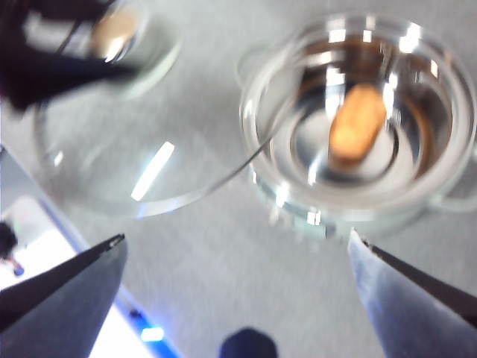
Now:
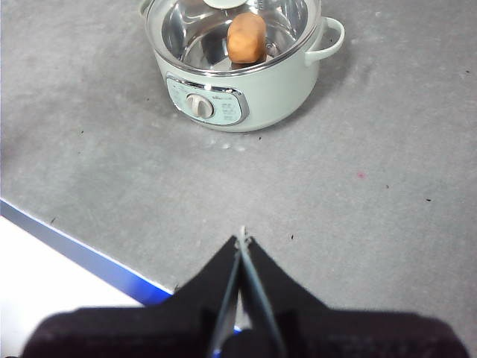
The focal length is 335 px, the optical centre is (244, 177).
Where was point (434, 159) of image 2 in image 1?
out of view
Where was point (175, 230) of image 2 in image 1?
[223, 325]
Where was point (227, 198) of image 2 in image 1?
[286, 306]
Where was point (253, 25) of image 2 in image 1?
[371, 116]
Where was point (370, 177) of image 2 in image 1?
hidden
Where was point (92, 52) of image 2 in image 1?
[180, 66]
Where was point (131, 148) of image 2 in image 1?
[198, 207]
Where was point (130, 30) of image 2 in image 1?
[224, 45]
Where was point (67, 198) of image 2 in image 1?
[128, 246]
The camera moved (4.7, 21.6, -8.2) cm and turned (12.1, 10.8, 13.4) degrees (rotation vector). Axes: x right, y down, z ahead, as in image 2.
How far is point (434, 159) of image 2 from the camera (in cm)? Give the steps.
Match in image 1: out of view, so can't triangulate
Depth ≈ 46.8 cm
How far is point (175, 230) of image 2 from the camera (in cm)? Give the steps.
Match in image 1: (223, 325)
Lens distortion: small
Corrected for the turn = (223, 325) rotated by (-12.1, -10.8, -13.4) degrees = (201, 433)
Disparity in y = 433 − 230 = 203 px
Pixels from centre = 433 − 177 = 256 px
Depth = (focal length × move down − pixels from centre × move ahead) ÷ disparity = (335 × 21.6 − 256 × (-8.2)) ÷ 203 = (7236 − (-2099.2)) ÷ 203 = 9335.2 ÷ 203 = 46.0 cm
